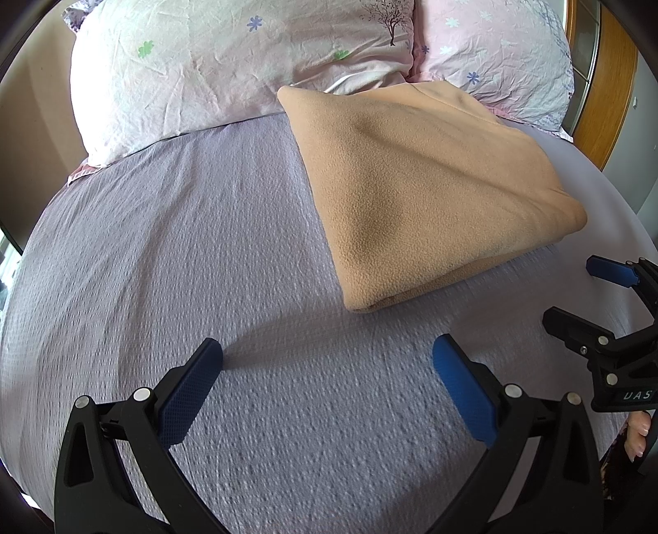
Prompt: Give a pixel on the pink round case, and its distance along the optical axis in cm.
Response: There isn't a pink round case in this view.

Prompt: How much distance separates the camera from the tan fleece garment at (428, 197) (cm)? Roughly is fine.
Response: approx. 12 centimetres

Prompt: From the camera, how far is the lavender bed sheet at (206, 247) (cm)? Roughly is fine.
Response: approx. 15 centimetres

